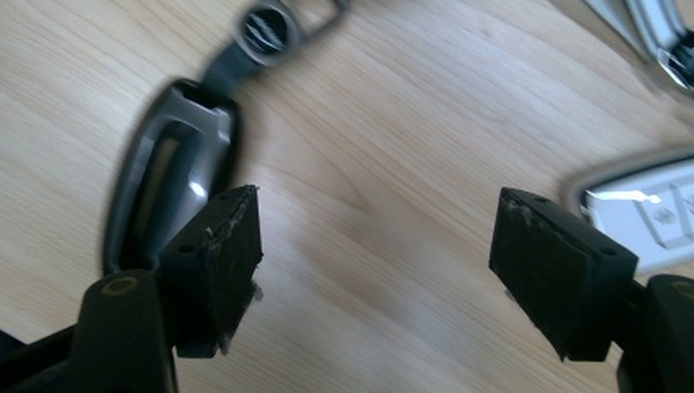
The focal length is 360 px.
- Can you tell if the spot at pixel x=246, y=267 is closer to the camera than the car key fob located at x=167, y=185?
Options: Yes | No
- Yes
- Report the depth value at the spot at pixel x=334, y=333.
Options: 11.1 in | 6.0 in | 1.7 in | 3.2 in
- 6.0 in
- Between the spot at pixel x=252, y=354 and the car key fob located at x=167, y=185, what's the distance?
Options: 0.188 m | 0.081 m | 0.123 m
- 0.081 m
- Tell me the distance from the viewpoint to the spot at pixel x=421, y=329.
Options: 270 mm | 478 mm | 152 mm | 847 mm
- 152 mm
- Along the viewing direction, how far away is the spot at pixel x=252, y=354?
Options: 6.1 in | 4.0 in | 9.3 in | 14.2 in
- 6.1 in
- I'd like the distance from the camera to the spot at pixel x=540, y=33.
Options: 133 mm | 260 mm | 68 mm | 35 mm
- 133 mm
